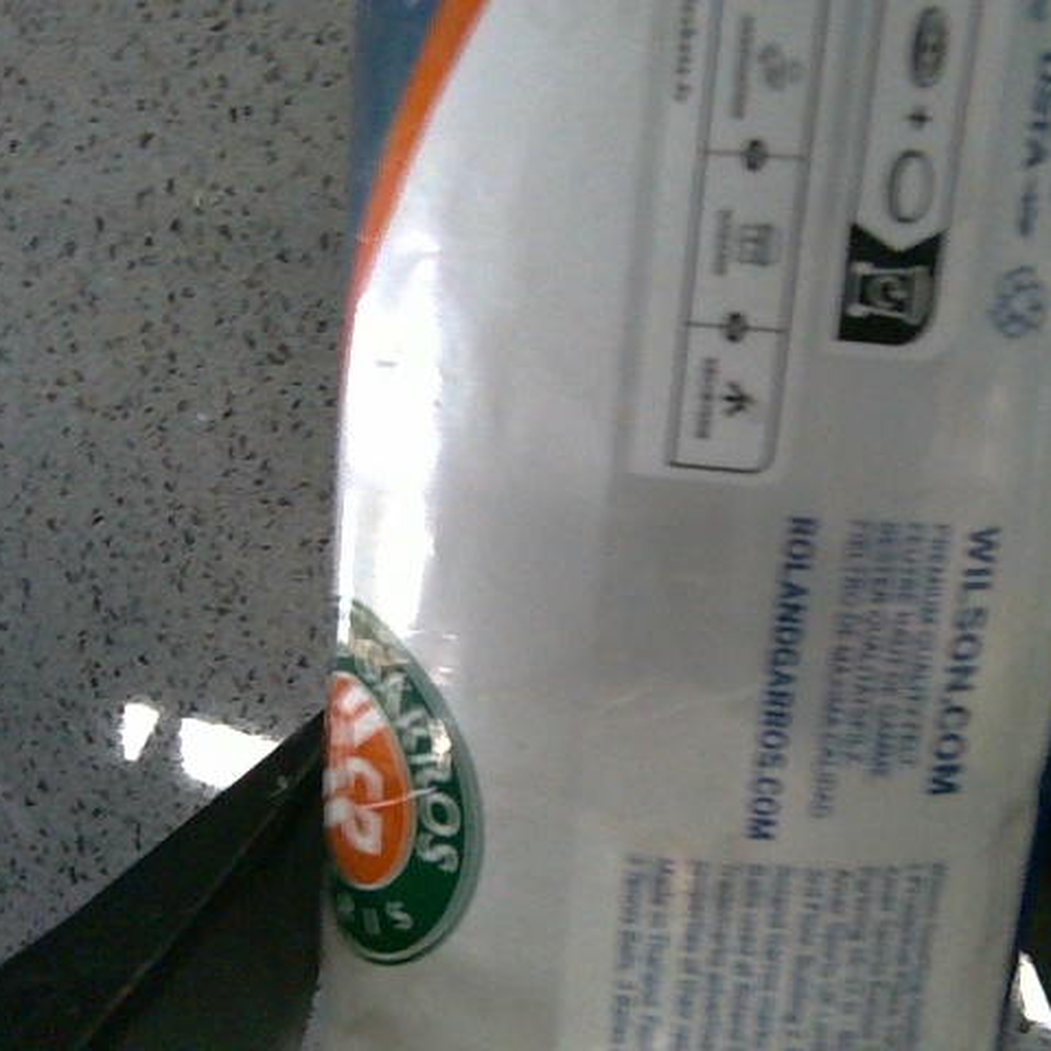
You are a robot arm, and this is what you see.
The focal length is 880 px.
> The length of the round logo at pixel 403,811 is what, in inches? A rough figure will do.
approx. 1 in
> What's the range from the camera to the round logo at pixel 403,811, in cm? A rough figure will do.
approx. 7 cm
